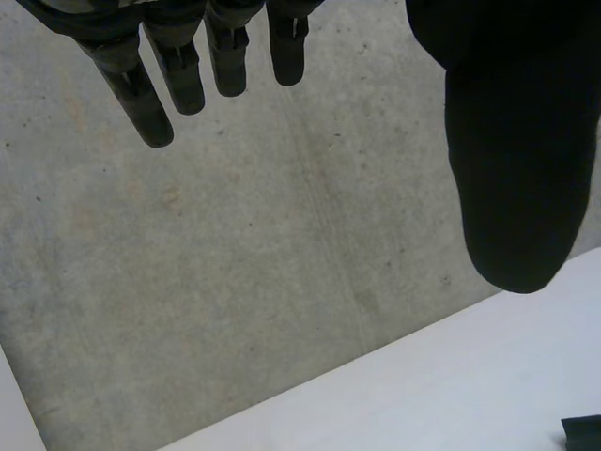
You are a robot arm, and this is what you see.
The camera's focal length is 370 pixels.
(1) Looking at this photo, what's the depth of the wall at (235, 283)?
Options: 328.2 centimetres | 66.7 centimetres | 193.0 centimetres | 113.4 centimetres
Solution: 66.7 centimetres
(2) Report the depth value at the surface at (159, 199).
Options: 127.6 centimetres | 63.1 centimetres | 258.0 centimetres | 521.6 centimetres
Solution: 63.1 centimetres
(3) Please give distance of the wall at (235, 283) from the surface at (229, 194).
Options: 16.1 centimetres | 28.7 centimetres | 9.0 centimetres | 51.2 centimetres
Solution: 16.1 centimetres
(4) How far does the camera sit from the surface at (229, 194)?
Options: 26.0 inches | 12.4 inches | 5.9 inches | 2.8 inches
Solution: 26.0 inches
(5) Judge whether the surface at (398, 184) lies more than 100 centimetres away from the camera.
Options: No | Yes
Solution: No
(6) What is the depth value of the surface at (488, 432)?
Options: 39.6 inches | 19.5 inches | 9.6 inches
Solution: 19.5 inches
